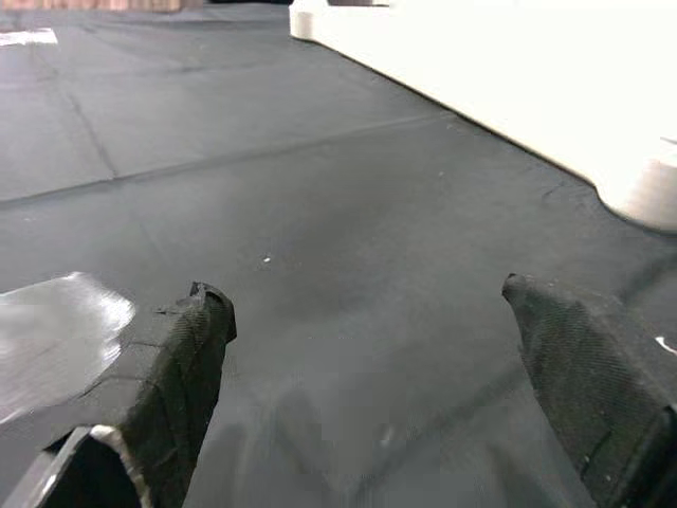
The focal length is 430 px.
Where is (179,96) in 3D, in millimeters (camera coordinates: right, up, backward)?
(-136, 132, -363)

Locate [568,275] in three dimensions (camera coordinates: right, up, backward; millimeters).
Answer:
(107, -10, -202)

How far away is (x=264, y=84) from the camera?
403 mm

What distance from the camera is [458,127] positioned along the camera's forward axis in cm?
34.3

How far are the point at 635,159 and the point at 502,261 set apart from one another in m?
0.105

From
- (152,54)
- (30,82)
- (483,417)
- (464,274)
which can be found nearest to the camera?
(483,417)

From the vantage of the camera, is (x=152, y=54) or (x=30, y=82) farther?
(x=152, y=54)

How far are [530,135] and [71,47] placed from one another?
1.565ft

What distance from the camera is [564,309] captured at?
0.084 m

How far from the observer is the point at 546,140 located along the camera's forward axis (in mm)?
294

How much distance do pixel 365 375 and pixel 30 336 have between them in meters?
0.119

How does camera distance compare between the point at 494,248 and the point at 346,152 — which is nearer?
the point at 494,248

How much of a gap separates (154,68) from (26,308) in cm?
33.7

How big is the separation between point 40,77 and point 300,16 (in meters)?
0.288

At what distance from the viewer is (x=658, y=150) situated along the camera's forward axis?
9.05 inches

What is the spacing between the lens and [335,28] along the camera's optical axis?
48.4 cm

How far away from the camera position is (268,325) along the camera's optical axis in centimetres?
16.6

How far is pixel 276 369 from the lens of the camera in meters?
0.149

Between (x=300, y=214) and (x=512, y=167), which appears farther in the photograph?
(x=512, y=167)

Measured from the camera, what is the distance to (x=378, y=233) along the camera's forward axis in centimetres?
22.0

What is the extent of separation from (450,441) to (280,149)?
21.6cm

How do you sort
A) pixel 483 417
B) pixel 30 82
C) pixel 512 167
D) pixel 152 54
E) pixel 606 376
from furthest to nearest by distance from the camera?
pixel 152 54 → pixel 30 82 → pixel 512 167 → pixel 483 417 → pixel 606 376

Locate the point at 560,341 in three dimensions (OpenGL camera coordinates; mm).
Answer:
(43, -17, -85)
